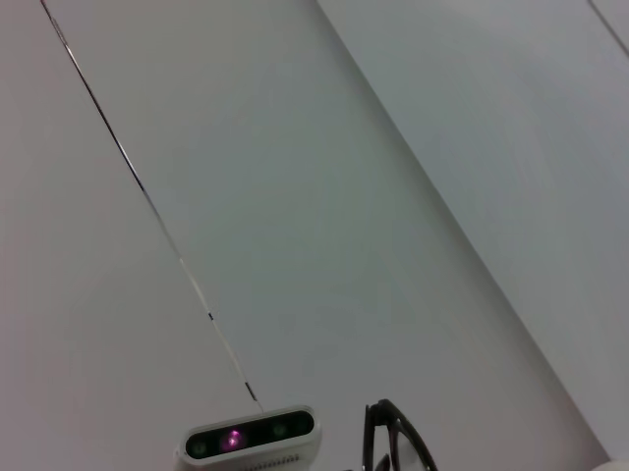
Operator: The point at 587,37 vs the point at 151,52: is the first one farther from the camera?
A: Yes B: No
Robot: B
Operator: Which of these two is further from the camera: the point at 578,16, the point at 281,42?
A: the point at 281,42 B: the point at 578,16
Robot: A
Operator: Please report the distance between the lens and the point at 150,127.
A: 60.0 inches B: 21.0 inches C: 29.8 inches D: 42.3 inches
Robot: C
Operator: If I'm looking through this camera, how far away is the point at 383,283?
A: 30.1 inches B: 13.8 inches
Robot: A
Operator: What is the distance between the camera and the point at 45,224?
A: 57.8 inches B: 27.9 inches
Robot: B
